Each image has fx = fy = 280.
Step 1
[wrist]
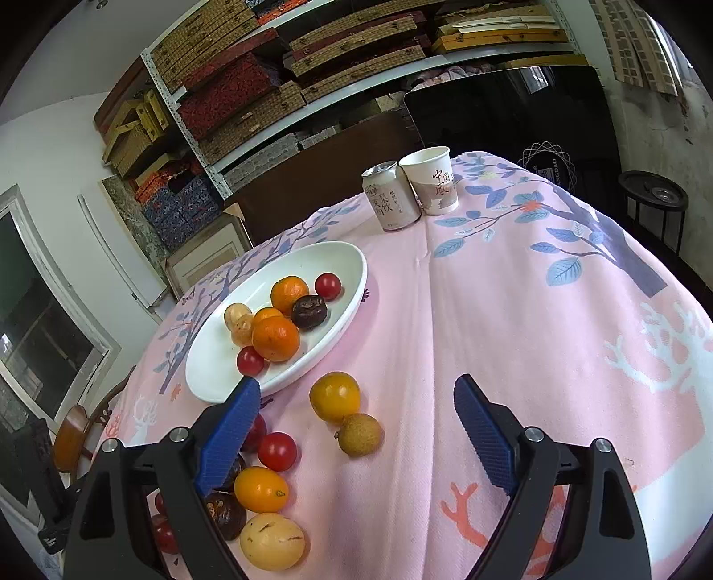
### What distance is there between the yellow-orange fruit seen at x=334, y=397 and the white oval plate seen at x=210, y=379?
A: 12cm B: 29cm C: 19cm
C

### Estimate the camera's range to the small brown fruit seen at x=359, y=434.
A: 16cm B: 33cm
A

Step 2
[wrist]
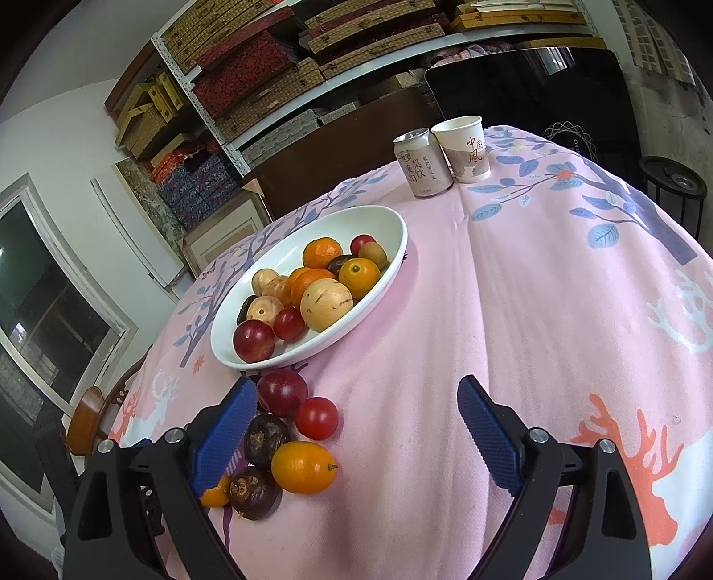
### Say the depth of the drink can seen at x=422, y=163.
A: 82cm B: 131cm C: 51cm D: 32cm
D

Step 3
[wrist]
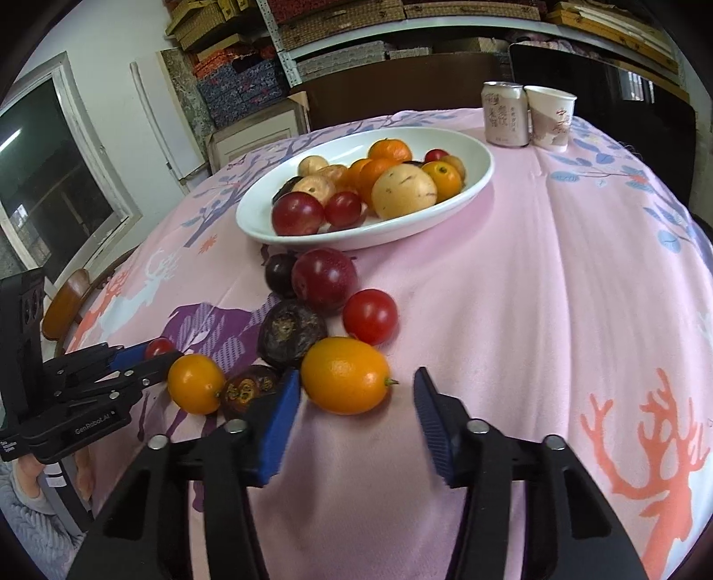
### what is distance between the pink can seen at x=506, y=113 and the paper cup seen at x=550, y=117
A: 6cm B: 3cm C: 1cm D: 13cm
A

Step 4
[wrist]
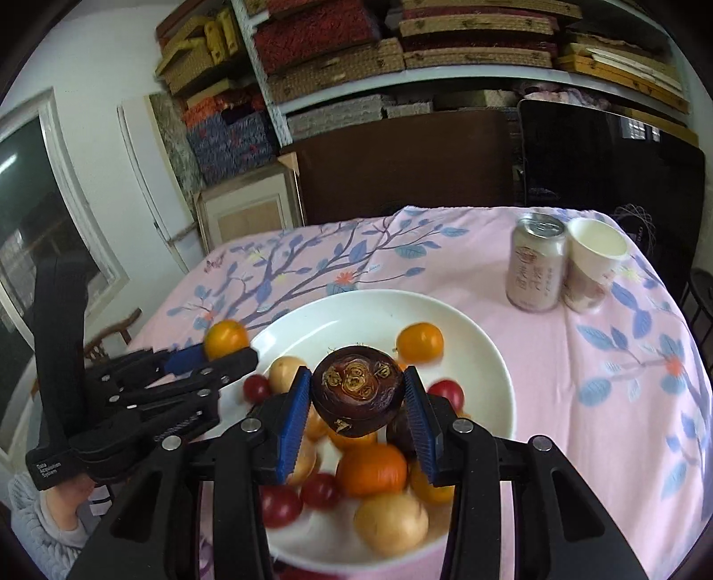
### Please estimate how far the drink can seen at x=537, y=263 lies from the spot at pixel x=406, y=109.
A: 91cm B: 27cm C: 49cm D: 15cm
A

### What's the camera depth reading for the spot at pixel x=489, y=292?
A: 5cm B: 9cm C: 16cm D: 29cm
D

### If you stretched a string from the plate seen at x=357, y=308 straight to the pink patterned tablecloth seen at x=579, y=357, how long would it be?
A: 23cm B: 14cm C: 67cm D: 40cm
A

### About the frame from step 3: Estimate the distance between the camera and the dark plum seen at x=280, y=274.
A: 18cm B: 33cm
A

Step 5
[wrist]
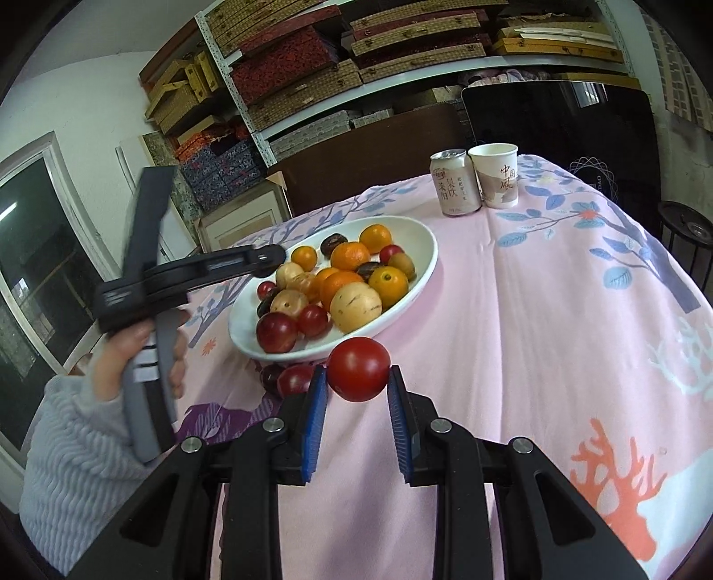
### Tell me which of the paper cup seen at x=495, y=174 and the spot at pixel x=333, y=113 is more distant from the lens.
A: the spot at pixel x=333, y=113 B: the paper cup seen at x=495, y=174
A

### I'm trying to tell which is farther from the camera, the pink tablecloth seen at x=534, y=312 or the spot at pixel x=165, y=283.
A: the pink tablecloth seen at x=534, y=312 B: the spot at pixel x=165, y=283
A

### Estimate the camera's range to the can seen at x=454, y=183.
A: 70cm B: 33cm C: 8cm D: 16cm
B

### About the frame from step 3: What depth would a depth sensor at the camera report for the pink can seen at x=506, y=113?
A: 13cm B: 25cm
B

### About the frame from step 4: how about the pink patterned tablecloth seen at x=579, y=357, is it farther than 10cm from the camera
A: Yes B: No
A

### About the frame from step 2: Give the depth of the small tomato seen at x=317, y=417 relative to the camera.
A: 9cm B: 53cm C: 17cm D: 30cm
C

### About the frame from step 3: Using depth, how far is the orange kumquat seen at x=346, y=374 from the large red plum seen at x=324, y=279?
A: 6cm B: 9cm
A

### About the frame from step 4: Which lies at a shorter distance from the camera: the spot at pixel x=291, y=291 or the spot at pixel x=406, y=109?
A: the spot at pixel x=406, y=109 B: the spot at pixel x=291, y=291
B

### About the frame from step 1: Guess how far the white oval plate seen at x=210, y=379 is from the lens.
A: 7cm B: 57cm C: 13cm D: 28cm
D

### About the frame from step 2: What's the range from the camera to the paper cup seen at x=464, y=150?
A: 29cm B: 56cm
A

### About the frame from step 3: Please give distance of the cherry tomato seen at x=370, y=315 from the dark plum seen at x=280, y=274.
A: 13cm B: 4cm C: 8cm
C

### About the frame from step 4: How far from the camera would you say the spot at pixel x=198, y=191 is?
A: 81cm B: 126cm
B

